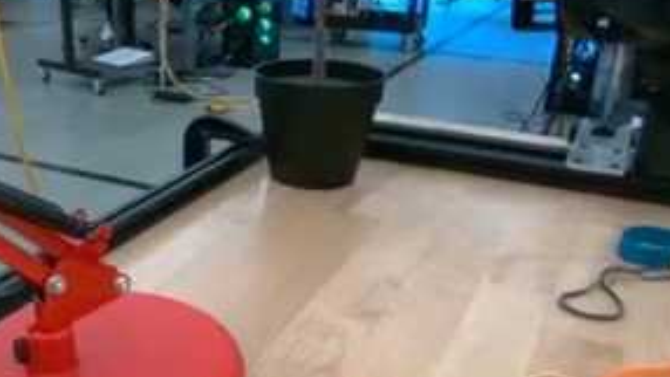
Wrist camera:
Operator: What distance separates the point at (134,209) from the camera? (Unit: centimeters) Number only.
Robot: 57.8
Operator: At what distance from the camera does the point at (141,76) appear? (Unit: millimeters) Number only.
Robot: 4850
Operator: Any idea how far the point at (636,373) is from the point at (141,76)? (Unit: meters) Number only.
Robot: 4.701
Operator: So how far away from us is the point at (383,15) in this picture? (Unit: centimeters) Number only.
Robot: 562.1
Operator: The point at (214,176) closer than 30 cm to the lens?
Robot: Nope.
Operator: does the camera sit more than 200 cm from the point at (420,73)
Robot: Yep.
